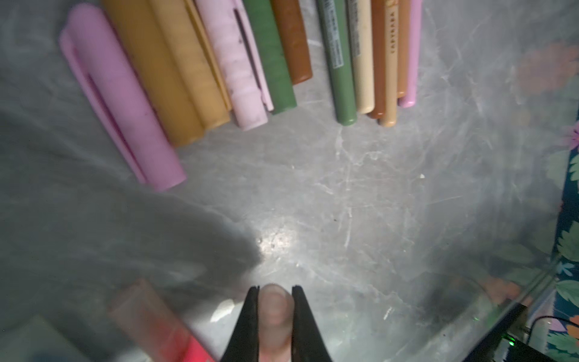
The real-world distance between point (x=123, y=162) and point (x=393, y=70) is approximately 5.9 inches.
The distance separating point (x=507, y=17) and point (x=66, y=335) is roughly 15.2 inches.
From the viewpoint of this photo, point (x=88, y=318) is 3.2 inches away.
